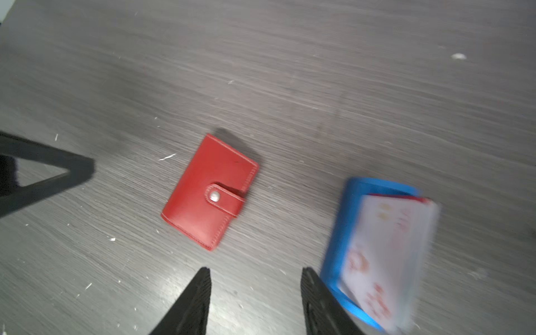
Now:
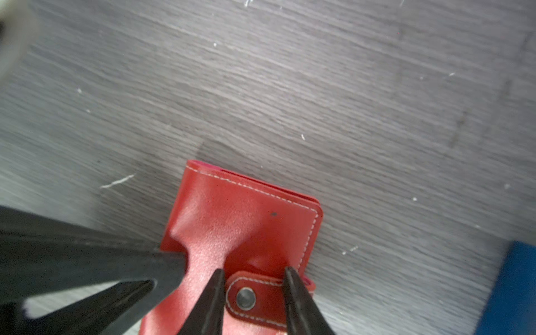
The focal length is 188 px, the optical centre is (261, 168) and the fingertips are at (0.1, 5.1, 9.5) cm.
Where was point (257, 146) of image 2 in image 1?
[231, 139]
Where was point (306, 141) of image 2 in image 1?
[253, 137]
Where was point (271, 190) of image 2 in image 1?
[237, 151]
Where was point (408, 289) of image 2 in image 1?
[300, 204]
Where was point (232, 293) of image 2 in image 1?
[209, 192]
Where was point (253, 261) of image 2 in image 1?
[222, 181]
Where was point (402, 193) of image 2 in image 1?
[295, 158]
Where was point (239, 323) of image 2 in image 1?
[210, 206]
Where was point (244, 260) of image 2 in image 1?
[218, 179]
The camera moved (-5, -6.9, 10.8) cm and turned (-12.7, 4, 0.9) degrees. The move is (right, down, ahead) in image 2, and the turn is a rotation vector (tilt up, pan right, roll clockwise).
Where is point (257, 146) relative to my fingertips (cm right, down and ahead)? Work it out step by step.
In image 1: (231, 139)
Lens distortion: small
Without the rotation = (231, 139) rotated by (12.7, -4, -0.9) degrees = (214, 94)
Parallax in y = 94 - 146 = -52 px
Pixels from centre = 94 - 168 = -74 px
Depth = (focal length · move down - pixels from centre · move ahead) / parallax = (188 · (-6.9) - (-74) · 10.8) / (-52) = (-1297.2 - (-799.2)) / (-52) = -498 / (-52) = 9.6 cm
Right of the camera = (x - centre x) · depth / focal length = (257 - 261) · 9.6 / 188 = -0.2 cm
Down from the camera = (y - centre y) · depth / focal length = (146 - 168) · 9.6 / 188 = -1.1 cm
Offset = (right, down, depth) - fingertips = (-0.2, -1.1, 9.6) - (0.1, 5.1, 9.5) = (-0.3, -6.2, 0.1) cm
Would the fingertips close on that exact spot? no
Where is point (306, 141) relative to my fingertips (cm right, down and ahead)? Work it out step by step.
In image 1: (253, 137)
Lens distortion: small
Without the rotation = (253, 137) rotated by (12.7, -4, -0.9) degrees = (238, 92)
Parallax in x = 238 - 306 = -68 px
Pixels from centre = 238 - 261 = -23 px
Depth = (focal length · move right - pixels from centre · move ahead) / parallax = (188 · (-5) - (-23) · 10.8) / (-68) = (-940 - (-248.4)) / (-68) = -691.6 / (-68) = 10.2 cm
Right of the camera = (x - centre x) · depth / focal length = (306 - 261) · 10.2 / 188 = 2.4 cm
Down from the camera = (y - centre y) · depth / focal length = (141 - 168) · 10.2 / 188 = -1.5 cm
Offset = (right, down, depth) - fingertips = (2.4, -1.5, 10.2) - (0.1, 5.1, 9.5) = (2.3, -6.6, 0.7) cm
Would the fingertips close on that exact spot? no
